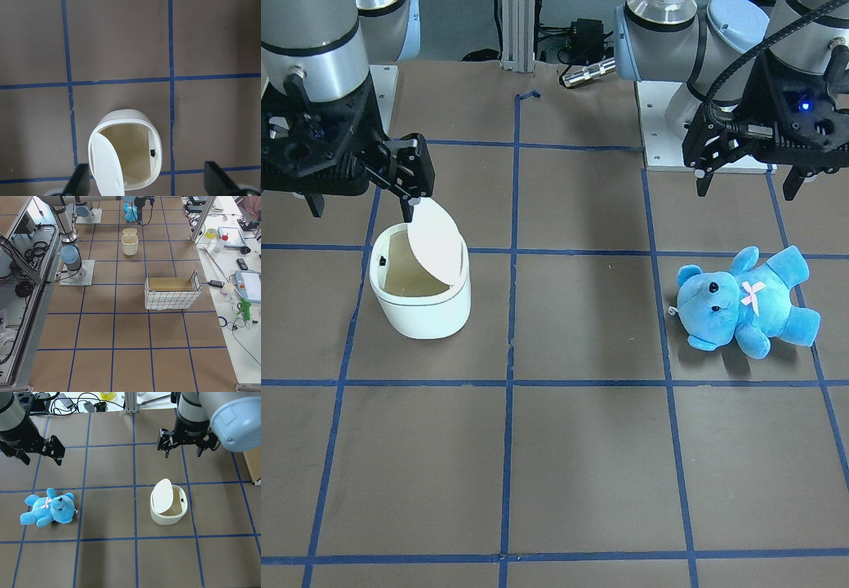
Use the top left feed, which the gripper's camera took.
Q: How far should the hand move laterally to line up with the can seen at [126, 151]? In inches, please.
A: I need to move sideways to line up with the can seen at [126, 151], and the move is 1.0 in to the left.
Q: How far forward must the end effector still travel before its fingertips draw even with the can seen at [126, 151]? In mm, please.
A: To be level with the can seen at [126, 151], the gripper must still advance 296 mm.
